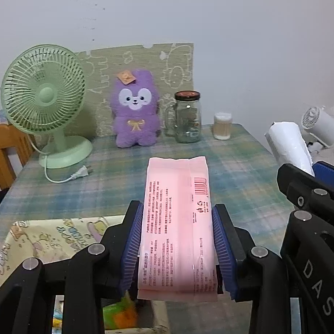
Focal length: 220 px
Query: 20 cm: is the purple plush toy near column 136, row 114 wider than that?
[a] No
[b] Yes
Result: [a] No
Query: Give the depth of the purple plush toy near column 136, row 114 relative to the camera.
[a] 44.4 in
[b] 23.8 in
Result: [b] 23.8 in
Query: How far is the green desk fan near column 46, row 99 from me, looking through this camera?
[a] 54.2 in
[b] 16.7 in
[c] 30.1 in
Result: [b] 16.7 in
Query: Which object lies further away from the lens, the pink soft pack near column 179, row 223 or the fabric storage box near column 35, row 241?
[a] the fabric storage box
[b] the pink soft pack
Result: [a] the fabric storage box
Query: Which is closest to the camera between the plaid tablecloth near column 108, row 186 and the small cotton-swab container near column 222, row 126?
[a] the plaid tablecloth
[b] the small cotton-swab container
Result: [a] the plaid tablecloth
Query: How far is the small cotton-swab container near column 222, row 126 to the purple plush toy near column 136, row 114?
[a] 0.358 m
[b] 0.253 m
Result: [b] 0.253 m
